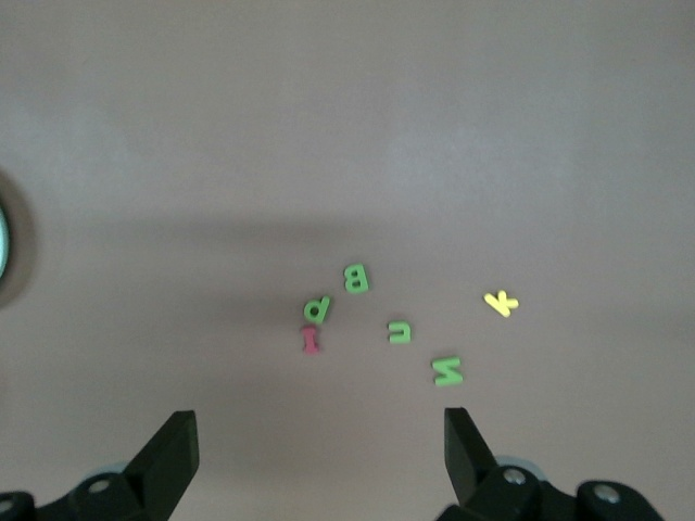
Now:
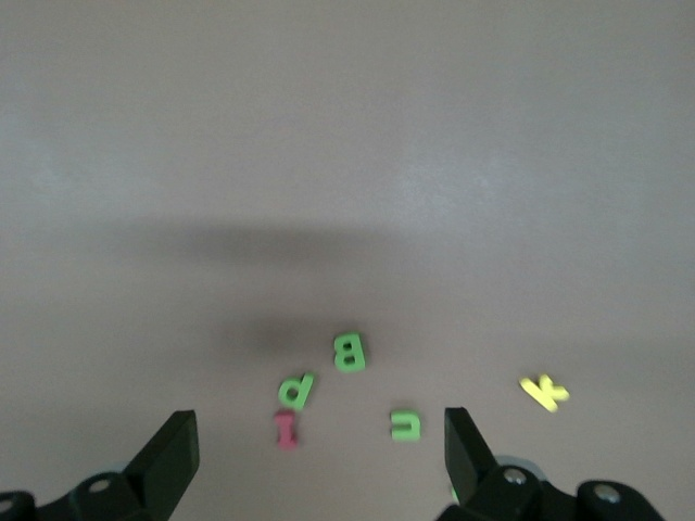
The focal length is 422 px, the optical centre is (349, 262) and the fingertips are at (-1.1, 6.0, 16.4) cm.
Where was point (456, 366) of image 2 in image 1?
[436, 286]
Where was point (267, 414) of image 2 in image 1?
[295, 329]
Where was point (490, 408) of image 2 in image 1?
[461, 316]
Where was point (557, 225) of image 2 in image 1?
[508, 178]
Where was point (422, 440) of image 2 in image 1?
[412, 342]
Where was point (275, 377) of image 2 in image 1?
[300, 300]
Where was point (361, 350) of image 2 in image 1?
[365, 276]
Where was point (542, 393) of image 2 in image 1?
[499, 304]
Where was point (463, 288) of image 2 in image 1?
[439, 227]
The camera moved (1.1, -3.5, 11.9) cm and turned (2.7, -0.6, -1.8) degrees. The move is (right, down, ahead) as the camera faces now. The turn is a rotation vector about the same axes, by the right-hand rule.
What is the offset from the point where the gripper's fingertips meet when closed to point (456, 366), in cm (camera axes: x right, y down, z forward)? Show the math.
In image 1: (436, 286)
Lens distortion: small
With the camera's turn undone = (436, 286) rotated by (-2.7, 0.6, 1.8) degrees = (440, 309)
Parallax in y = 309 − 366 = -57 px
Pixels from centre = 309 − 262 = 47 px
Depth = (focal length × move down − pixels from centre × move ahead) / parallax = (422 × (-3.5) − 47 × 11.9) / (-57) = (-1477 − 559.3) / (-57) = -2036.3 / (-57) = 35.7 cm
Right of the camera = (x − centre x) × depth / focal length = (456 − 349) × 35.7 / 422 = 9.1 cm
Down from the camera = (y − centre y) × depth / focal length = (366 − 262) × 35.7 / 422 = 8.8 cm
Offset = (right, down, depth) − fingertips = (9.1, 8.8, 35.7) − (-1.1, 6.0, 16.4) = (10.2, 2.8, 19.3) cm
Between the fingers? no
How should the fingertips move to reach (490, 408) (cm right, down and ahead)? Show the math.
In image 1: (461, 316)
Lens distortion: small
With the camera's turn undone = (461, 316) rotated by (-2.7, 0.6, 1.8) degrees = (465, 340)
Parallax in y = 340 − 408 = -68 px
Pixels from centre = 340 − 262 = 78 px
Depth = (focal length × move down − pixels from centre × move ahead) / parallax = (422 × (-3.5) − 78 × 11.9) / (-68) = (-1477 − 928.2) / (-68) = -2405.2 / (-68) = 35.4 cm
Right of the camera ≈ 11.9 cm
Down from the camera ≈ 12.4 cm
Offset = (right, down, depth) − fingertips = (11.9, 12.4, 35.4) − (-1.1, 6.0, 16.4) = (13.0, 6.4, 19.0) cm
Between the fingers? no
